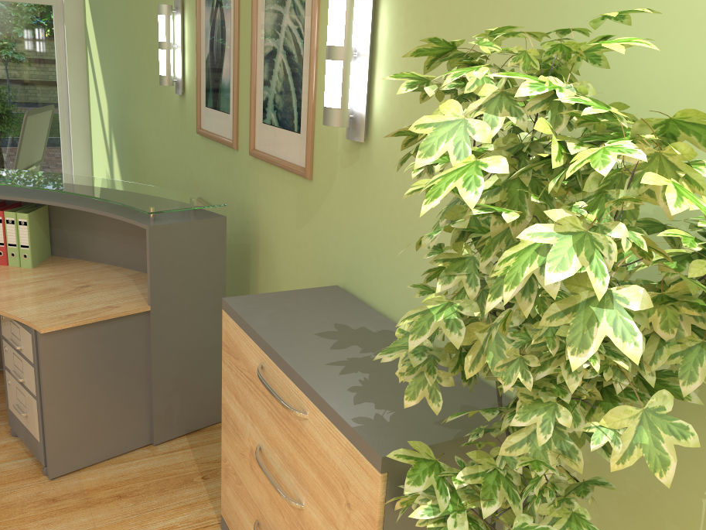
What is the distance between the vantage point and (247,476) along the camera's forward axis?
237 centimetres

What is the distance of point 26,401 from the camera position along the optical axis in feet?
9.86

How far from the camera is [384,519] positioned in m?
1.57

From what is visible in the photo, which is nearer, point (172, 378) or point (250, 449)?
point (250, 449)

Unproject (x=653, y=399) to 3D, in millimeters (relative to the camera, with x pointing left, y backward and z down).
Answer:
(-447, -1017, 200)

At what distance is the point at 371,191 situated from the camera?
2.41 m

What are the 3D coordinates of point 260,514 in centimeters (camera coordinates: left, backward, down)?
(31, -228, 83)

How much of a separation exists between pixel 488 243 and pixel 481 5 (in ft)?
3.02

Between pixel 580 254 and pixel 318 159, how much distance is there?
201 cm

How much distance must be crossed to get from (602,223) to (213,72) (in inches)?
131

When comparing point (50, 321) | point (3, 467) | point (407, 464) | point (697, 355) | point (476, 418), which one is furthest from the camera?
point (3, 467)

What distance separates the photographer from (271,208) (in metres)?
3.25

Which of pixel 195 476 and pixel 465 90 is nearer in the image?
pixel 465 90

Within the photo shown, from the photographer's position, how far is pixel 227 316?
7.90ft

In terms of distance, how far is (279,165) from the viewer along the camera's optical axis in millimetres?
3055

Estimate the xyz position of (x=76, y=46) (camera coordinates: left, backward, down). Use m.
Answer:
(3.10, -7.72, -2.45)

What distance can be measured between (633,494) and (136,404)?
231 centimetres

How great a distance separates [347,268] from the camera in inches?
103

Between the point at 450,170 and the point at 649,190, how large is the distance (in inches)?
11.1

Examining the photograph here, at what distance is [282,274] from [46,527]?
1404mm

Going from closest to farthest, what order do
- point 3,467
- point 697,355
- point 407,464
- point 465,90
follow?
point 697,355, point 465,90, point 407,464, point 3,467

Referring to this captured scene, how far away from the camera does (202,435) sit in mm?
3380

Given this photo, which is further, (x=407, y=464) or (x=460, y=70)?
(x=407, y=464)
